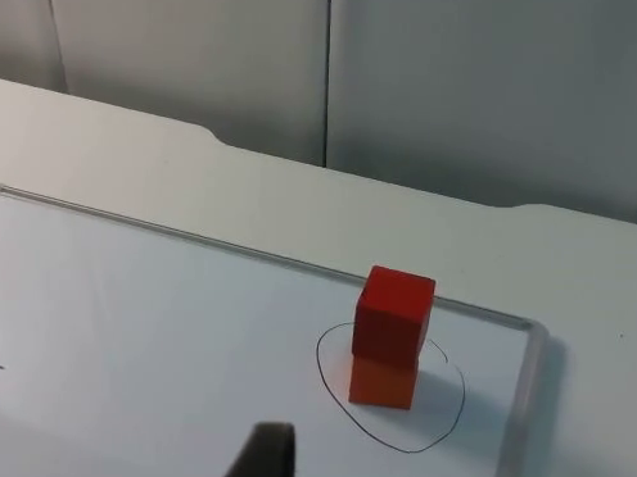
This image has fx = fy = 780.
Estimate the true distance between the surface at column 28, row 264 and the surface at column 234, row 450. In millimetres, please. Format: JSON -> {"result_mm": 301}
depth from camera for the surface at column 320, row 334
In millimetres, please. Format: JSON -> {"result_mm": 671}
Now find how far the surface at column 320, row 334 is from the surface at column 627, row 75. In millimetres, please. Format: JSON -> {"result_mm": 412}
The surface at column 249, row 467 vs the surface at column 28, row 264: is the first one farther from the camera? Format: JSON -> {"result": false}
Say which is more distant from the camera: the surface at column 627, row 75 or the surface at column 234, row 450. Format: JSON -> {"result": "surface at column 627, row 75"}
